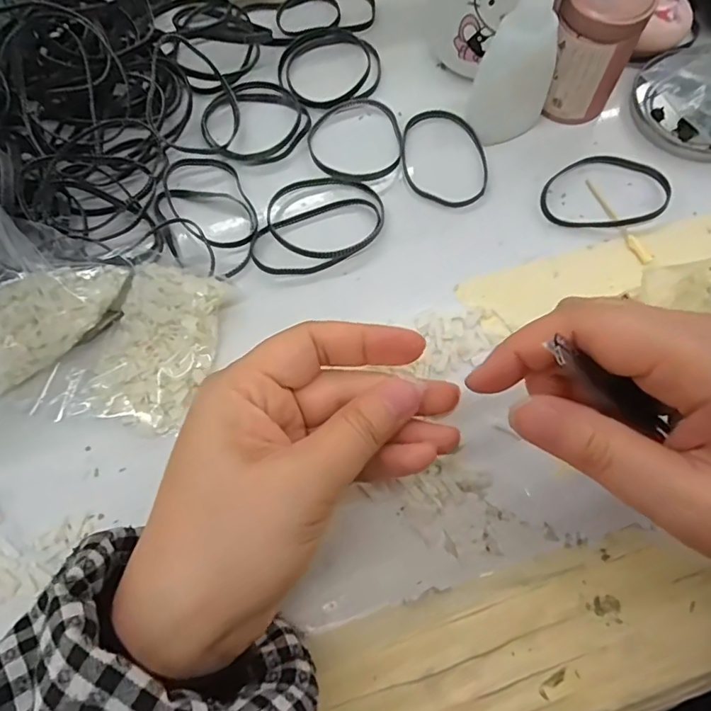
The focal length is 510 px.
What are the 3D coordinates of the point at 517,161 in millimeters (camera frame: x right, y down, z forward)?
(94, -113, 297)

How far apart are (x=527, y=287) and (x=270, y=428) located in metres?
0.165

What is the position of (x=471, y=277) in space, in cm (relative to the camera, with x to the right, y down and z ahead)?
(6.2, -4.2, 27.3)

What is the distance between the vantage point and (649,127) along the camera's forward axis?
0.990ft

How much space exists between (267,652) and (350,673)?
4.0cm

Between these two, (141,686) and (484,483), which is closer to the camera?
(141,686)

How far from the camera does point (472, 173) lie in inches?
11.58

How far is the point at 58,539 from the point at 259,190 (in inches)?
8.07

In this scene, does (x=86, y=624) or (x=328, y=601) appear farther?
(x=328, y=601)

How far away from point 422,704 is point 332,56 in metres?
0.353

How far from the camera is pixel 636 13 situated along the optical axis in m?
0.250

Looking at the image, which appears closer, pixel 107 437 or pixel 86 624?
pixel 86 624

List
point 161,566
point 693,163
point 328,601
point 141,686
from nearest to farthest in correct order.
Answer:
point 141,686 → point 161,566 → point 328,601 → point 693,163

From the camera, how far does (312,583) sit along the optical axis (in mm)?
224

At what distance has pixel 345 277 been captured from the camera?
27.6 centimetres

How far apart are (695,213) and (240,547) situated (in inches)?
11.46

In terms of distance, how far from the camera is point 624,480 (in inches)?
6.09

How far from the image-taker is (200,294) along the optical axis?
0.256 meters

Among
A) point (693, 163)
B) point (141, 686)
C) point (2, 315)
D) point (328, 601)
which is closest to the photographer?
point (141, 686)

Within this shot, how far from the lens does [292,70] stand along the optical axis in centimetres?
32.4

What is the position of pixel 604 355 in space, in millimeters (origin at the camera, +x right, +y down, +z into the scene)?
(78, 0, 159)

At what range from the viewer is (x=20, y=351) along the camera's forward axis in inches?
9.53
